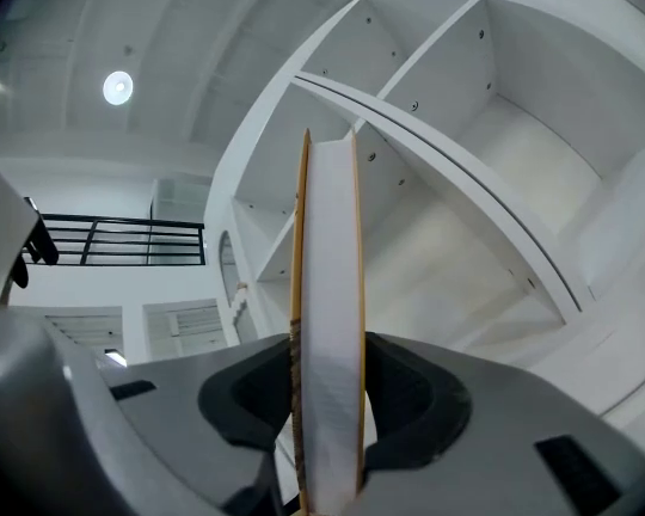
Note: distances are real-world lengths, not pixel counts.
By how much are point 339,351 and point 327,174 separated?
0.099 m

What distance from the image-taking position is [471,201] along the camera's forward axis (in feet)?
0.426

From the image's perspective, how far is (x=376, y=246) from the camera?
457mm

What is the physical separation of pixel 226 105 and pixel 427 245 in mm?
3079

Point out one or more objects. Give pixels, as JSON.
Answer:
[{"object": "book", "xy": [327, 330]}]

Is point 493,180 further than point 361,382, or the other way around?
point 493,180

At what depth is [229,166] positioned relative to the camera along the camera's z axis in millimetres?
1400

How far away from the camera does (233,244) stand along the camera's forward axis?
0.496 m

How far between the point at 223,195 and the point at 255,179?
1219mm

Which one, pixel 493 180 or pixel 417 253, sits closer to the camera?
pixel 493 180

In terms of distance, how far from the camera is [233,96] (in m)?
1.831

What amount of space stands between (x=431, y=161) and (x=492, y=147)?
0.930 ft

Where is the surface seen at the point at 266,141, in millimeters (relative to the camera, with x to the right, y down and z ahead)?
(-162, -325, 442)

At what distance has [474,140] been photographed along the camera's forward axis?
0.261 m

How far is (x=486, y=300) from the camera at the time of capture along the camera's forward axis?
278mm

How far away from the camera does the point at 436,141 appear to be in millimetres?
139

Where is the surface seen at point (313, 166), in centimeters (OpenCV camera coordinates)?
(-0.6, -5.7, 10.5)

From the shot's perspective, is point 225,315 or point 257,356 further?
point 225,315
